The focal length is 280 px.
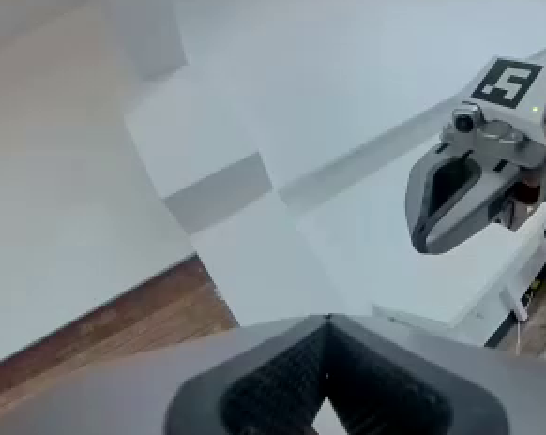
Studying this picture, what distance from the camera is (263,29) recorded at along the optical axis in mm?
1333

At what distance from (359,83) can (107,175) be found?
4.267 ft

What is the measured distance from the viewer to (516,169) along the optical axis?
170 millimetres

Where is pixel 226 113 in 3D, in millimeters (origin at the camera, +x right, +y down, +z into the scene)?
(-189, -396, 1052)

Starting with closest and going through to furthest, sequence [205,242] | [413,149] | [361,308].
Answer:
[205,242] → [361,308] → [413,149]

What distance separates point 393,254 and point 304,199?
0.516 m

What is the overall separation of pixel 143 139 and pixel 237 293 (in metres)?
0.675

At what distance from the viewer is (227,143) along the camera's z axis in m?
1.034

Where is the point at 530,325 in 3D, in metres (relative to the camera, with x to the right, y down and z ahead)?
(1.481, 0.705, 1.232)

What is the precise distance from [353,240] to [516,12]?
286.9 centimetres

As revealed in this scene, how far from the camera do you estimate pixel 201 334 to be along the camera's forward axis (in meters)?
1.247

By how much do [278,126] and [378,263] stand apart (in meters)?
0.810

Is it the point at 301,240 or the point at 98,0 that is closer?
the point at 301,240

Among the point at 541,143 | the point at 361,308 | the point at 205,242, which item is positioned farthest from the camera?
the point at 361,308

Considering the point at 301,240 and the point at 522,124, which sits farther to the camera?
the point at 301,240

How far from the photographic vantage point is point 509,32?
1.594 m

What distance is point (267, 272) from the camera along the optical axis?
112.5 centimetres

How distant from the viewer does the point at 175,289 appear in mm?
1268

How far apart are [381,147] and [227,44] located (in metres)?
0.974

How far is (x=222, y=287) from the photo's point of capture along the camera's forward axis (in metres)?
1.107

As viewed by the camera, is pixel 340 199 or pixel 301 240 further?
pixel 340 199

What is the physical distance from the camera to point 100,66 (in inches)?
49.12

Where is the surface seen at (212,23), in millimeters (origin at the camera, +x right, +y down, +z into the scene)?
(-356, -1015, 1314)
